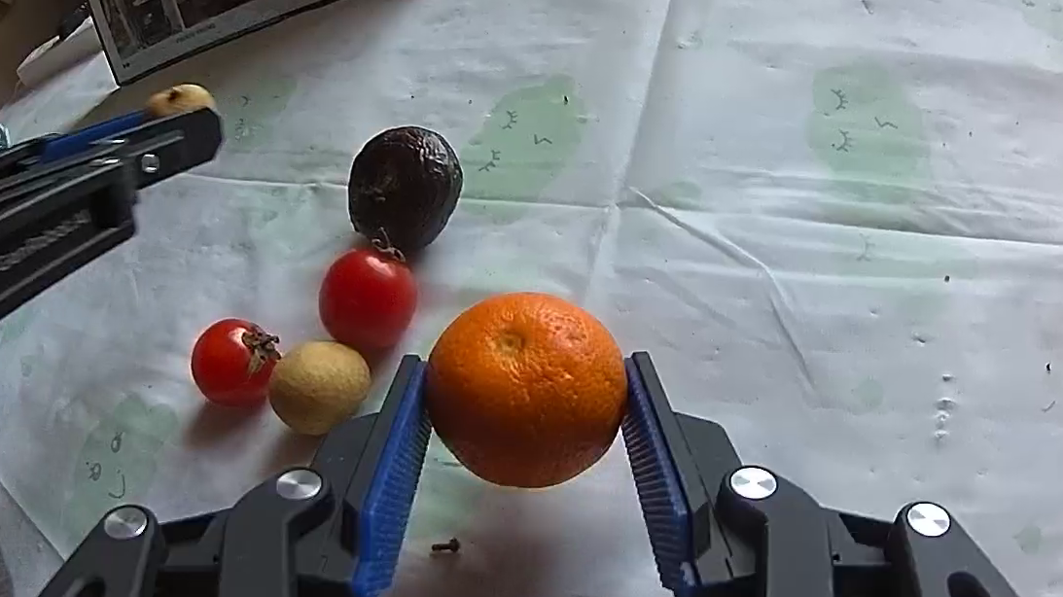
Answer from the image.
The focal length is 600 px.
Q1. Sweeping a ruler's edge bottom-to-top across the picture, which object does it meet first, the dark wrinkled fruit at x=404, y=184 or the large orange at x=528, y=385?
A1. the large orange

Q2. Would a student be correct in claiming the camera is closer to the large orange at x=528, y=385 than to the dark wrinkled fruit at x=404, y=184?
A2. yes

